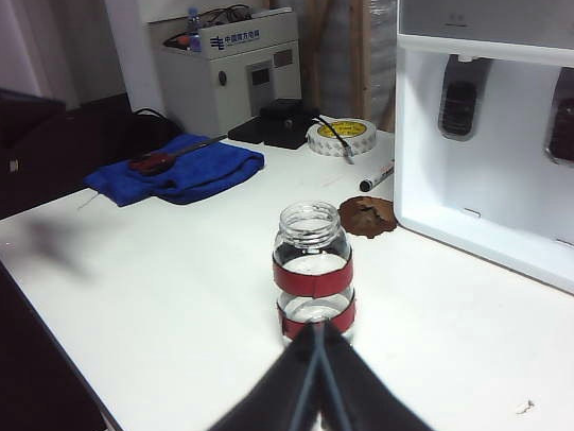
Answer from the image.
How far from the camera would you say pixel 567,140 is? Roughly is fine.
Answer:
15 in
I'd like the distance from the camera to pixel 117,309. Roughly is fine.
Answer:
20 in
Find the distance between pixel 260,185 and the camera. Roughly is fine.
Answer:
28 in
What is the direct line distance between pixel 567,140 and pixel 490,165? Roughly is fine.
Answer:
4 in
